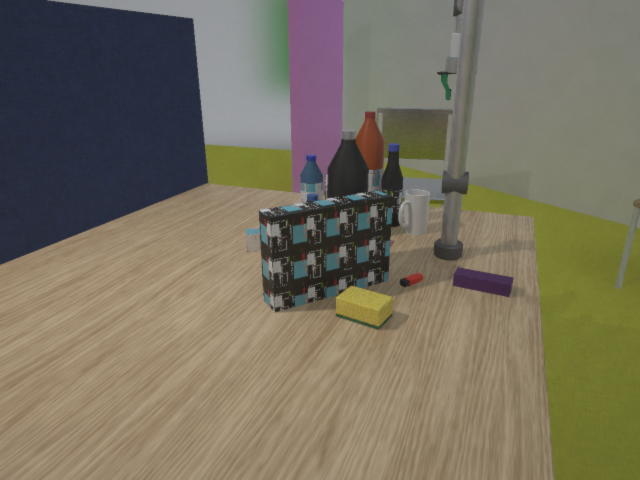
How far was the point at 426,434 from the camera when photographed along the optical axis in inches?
23.57

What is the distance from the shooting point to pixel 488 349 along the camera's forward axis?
0.77 meters

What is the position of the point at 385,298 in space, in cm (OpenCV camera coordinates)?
(12.0, 10.7, 85.5)

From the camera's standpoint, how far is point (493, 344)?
2.582 feet

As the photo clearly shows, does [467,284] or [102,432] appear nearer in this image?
[102,432]

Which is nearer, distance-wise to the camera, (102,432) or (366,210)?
(102,432)

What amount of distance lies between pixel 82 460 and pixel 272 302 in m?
0.41

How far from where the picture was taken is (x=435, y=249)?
1.13m

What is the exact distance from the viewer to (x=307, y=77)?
137.05 inches

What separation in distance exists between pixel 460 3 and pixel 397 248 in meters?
0.71

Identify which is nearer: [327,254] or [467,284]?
[327,254]

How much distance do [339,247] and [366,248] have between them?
0.07m

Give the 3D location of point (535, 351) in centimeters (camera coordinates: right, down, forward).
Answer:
(35.3, 18.3, 76.7)

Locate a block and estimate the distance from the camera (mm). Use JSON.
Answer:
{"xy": [483, 281], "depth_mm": 956}

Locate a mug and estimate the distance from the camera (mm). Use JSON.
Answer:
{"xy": [415, 212], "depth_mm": 1256}

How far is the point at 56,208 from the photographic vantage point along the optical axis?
1225 mm

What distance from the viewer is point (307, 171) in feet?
4.44

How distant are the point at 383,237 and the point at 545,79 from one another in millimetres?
3322

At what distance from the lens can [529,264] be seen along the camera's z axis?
109.3cm
